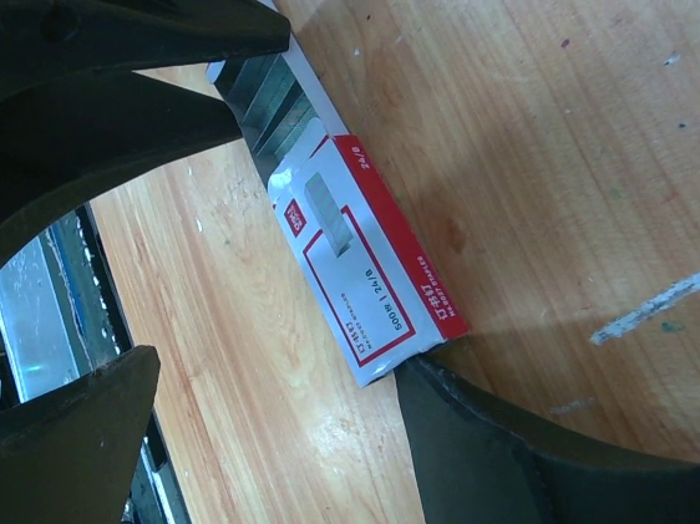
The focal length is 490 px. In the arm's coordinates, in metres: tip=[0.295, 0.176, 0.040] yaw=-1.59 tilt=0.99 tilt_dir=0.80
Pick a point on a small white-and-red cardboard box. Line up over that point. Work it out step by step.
Small white-and-red cardboard box: pixel (383, 298)
Spot straight below the gripper: (348, 335)
Offset right in the image ≈ 0.025 m
Offset up in the image ≈ 0.021 m
Image right, in the arm's axes = (cos(yaw), sin(yaw)) = (cos(-1.59), sin(-1.59)) = (-0.019, -1.000)
Image up, in the arm's axes = (-sin(yaw), cos(yaw)) = (1.000, -0.019)
Move = offset right * image right + offset up * image up = 0.025 * (-0.019, -1.000) + 0.021 * (1.000, -0.019) = (0.021, -0.025) m
Goal = tip + move = (0.295, 0.176) + (0.021, -0.025) = (0.316, 0.151) m
Length of the move = sqrt(0.021^2 + (-0.025)^2) = 0.033 m
Lined up to begin with (within 0.02 m)? 0.033 >= 0.02, so no
